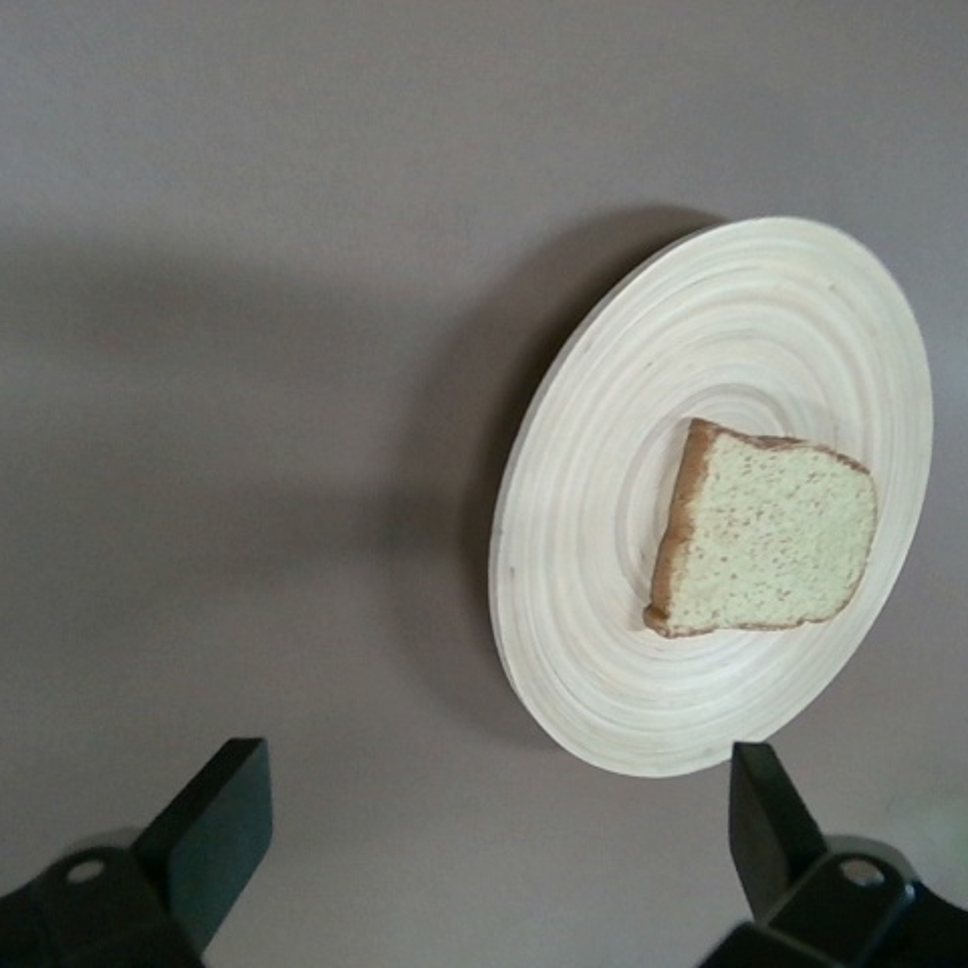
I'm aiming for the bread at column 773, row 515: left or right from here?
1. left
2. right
2

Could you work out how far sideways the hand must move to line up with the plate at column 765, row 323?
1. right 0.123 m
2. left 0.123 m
1

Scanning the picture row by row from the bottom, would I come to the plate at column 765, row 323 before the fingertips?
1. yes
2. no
2

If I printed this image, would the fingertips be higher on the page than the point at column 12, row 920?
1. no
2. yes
2

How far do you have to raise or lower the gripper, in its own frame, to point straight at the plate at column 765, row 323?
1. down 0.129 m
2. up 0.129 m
2

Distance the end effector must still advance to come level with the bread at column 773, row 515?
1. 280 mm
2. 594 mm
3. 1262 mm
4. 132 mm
1

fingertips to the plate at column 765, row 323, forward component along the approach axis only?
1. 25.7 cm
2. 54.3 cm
1

